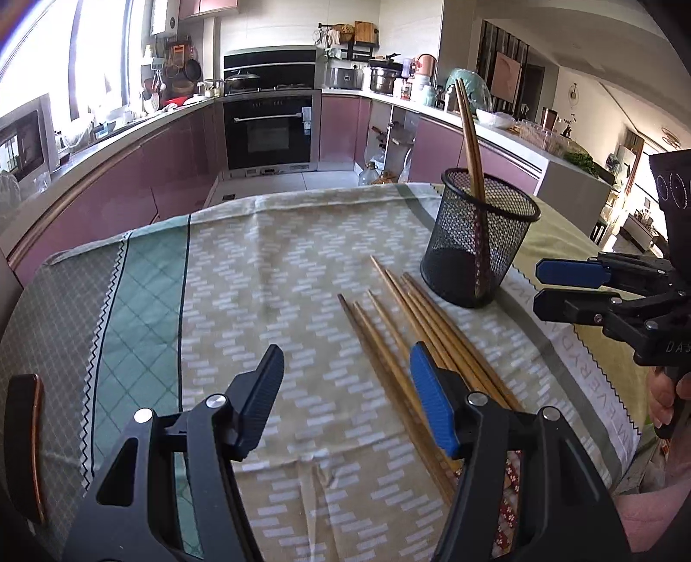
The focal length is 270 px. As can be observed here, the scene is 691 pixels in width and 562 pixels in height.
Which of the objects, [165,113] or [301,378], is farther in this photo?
[165,113]

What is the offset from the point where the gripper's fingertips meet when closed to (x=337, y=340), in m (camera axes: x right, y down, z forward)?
(-0.006, 0.008, 0.055)

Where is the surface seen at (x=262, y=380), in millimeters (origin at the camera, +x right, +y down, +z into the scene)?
(-31, 36, 88)

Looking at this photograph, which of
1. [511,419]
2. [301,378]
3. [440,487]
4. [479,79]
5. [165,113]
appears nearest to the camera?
[511,419]

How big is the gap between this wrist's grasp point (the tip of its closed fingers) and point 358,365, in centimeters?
4.8

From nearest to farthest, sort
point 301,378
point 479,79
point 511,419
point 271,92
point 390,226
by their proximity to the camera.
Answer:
point 511,419 < point 301,378 < point 390,226 < point 479,79 < point 271,92

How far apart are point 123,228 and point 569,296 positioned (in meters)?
0.967

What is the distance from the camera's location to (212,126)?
1.694 metres

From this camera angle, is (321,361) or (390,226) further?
(390,226)

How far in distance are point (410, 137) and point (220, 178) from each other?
1.654m

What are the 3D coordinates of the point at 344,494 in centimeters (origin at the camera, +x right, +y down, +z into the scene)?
(-0.1, 11.5, 10.8)

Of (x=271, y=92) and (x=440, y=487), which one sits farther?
(x=271, y=92)

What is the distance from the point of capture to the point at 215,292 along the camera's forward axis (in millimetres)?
206

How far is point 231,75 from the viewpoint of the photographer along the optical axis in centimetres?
174.5

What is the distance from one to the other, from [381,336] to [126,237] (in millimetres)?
306

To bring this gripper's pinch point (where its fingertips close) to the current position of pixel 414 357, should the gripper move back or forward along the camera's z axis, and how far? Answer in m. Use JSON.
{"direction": "back", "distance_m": 0.019}

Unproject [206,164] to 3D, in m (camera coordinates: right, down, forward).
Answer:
(-1.058, -0.863, 1.660)

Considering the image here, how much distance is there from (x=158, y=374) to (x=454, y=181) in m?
0.280

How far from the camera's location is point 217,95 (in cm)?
177.3

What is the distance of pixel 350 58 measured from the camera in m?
1.978

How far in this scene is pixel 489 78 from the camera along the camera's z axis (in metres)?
2.316

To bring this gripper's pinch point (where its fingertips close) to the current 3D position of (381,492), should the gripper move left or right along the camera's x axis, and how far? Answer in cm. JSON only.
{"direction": "right", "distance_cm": 1.9}

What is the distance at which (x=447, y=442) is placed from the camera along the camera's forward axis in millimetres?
64

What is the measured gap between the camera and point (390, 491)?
110mm

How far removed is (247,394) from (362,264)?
185 millimetres

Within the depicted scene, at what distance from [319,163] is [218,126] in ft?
3.240

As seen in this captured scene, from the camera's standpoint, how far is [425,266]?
0.241 metres
